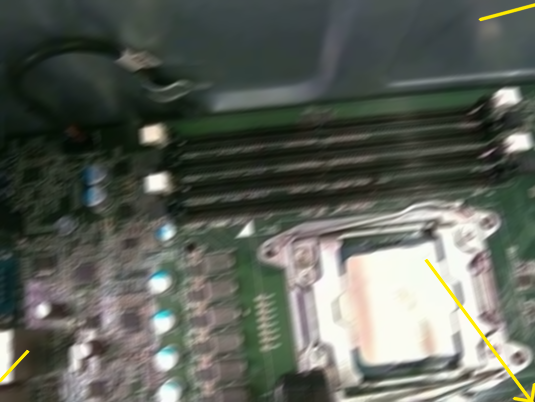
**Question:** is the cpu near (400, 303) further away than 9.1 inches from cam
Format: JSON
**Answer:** {"estimate": false}

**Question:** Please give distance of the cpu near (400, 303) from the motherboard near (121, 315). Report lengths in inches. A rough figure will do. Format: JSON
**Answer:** {"estimate_in": 4}

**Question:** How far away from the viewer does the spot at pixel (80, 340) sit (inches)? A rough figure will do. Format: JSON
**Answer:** {"estimate_in": 7}

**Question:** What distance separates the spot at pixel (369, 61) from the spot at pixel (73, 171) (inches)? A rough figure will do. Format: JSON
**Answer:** {"estimate_in": 5}

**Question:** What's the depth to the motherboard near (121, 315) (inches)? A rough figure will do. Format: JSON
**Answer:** {"estimate_in": 7}

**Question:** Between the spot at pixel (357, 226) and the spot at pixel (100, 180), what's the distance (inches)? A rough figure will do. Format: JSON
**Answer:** {"estimate_in": 4}

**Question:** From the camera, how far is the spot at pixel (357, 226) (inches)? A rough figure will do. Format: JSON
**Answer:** {"estimate_in": 7}

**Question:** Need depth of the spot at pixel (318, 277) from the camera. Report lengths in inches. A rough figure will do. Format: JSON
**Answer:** {"estimate_in": 7}

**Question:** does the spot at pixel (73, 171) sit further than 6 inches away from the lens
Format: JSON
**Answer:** {"estimate": true}

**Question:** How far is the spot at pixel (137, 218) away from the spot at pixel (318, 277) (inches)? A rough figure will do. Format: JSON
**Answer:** {"estimate_in": 3}

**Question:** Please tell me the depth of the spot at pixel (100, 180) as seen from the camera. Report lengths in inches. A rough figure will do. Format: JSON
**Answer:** {"estimate_in": 7}

